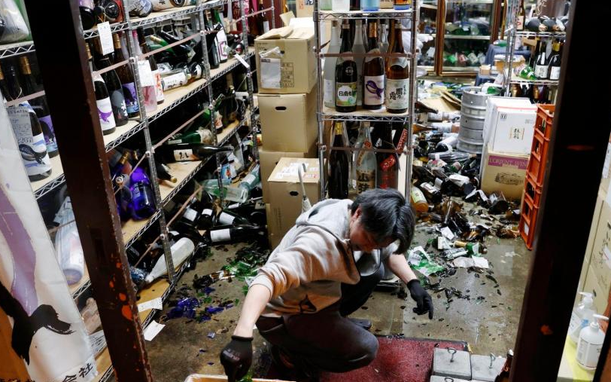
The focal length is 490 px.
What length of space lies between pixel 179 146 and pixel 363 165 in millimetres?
1301

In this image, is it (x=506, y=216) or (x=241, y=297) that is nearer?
(x=241, y=297)

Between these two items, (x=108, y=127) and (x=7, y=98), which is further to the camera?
(x=108, y=127)

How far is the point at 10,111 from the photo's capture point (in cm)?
185

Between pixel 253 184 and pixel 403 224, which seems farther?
pixel 253 184

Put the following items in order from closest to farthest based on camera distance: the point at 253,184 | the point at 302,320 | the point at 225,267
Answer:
the point at 302,320
the point at 225,267
the point at 253,184

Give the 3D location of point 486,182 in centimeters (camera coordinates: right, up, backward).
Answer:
(149, 7, -396)

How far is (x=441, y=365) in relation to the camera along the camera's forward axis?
2.13 m

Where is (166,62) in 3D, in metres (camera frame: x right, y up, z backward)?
(-0.97, 0.90, -3.45)

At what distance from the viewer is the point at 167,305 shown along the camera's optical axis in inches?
114

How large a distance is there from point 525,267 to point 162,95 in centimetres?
250

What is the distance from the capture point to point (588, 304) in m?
1.72

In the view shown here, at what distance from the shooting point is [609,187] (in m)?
2.11

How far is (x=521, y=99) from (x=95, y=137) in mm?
3938

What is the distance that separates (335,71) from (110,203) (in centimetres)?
215

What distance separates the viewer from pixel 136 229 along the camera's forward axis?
104 inches

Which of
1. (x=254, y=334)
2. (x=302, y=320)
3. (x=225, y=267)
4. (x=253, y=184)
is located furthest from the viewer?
(x=253, y=184)

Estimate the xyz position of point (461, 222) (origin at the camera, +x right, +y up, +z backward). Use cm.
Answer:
(115, -23, -356)

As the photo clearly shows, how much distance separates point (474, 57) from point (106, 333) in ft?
25.9

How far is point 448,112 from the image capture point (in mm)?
5890

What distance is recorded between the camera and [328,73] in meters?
2.90

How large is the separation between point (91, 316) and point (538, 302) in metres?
2.12

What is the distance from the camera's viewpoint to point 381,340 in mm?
2555
